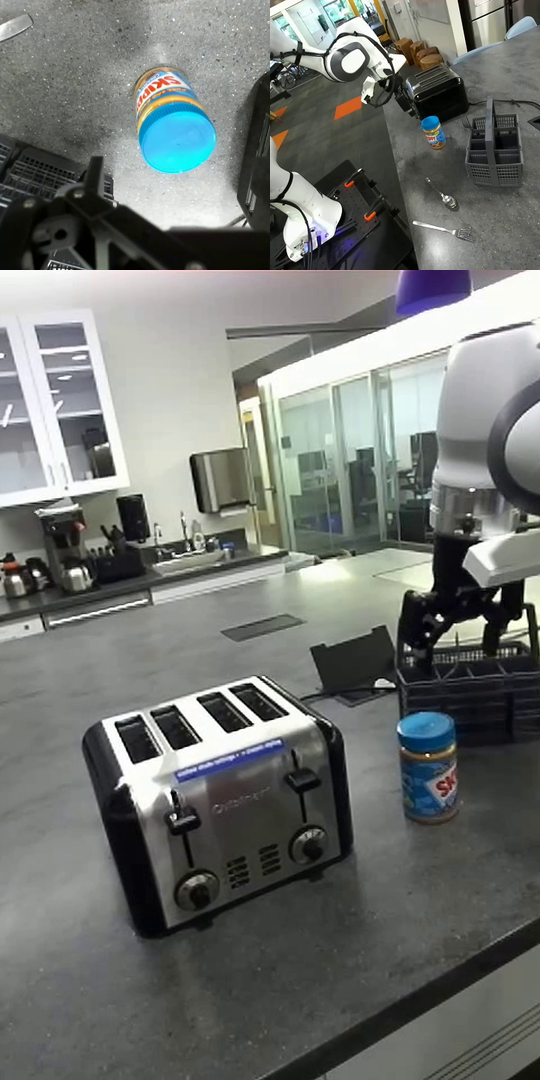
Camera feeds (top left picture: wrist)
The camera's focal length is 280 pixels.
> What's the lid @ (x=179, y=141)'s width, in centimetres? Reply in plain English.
The span of the lid @ (x=179, y=141) from edge to edge is 6.8 centimetres.
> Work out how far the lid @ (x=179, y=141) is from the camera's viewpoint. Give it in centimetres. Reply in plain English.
The lid @ (x=179, y=141) sits 25.4 centimetres from the camera.
